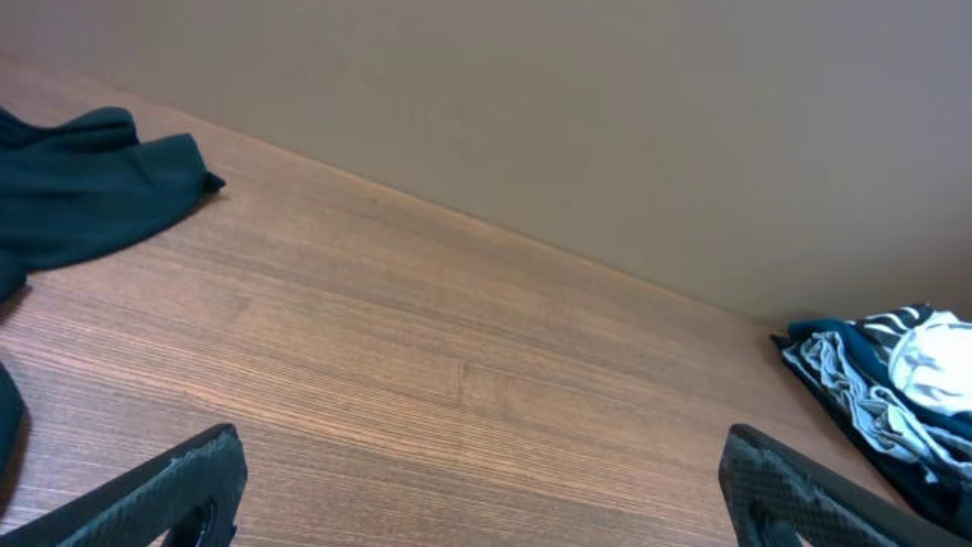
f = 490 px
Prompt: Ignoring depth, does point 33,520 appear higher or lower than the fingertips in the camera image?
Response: lower

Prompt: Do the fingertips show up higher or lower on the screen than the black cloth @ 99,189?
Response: lower

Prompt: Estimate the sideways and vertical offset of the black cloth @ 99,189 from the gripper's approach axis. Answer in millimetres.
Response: left: 289 and down: 30

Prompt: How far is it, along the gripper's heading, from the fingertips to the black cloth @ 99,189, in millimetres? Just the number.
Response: 283

